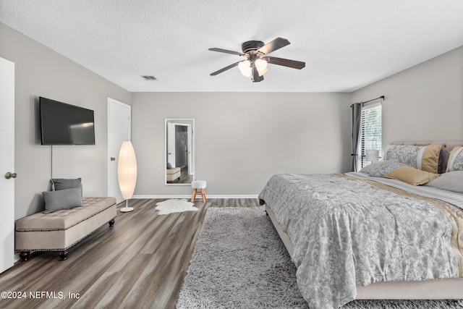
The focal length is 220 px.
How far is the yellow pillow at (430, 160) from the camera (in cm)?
297.1
